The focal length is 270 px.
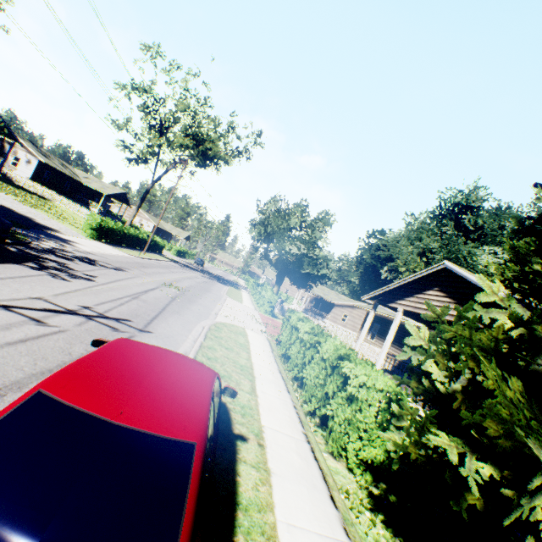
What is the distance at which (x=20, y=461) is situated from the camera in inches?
64.1

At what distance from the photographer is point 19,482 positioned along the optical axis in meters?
1.55

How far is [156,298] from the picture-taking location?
43.3 feet

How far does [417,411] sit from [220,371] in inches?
216

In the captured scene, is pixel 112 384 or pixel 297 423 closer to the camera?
pixel 112 384

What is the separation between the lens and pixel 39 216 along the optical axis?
849 inches

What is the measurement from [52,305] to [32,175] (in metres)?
45.7

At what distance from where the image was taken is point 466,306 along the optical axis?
3.38 m

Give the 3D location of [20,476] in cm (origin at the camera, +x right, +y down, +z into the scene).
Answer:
(-145, 119, 157)

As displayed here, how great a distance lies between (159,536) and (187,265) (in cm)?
4573

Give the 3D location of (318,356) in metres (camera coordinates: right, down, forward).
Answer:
(1.55, 2.83, 8.91)

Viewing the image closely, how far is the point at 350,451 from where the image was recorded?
564cm

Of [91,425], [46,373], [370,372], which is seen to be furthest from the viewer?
[370,372]

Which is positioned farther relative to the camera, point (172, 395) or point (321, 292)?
point (321, 292)

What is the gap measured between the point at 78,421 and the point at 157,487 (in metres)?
0.73

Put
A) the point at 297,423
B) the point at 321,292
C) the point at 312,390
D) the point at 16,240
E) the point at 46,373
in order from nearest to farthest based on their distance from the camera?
the point at 46,373 < the point at 297,423 < the point at 312,390 < the point at 16,240 < the point at 321,292

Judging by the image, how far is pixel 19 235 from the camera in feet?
43.3

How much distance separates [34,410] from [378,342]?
23931 millimetres

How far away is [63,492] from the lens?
1.58 metres

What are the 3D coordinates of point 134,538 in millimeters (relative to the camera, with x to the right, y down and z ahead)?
(-789, 1541, 1562)

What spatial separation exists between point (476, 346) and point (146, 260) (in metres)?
27.7

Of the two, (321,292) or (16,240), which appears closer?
(16,240)

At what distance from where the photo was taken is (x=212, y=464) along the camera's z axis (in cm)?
271
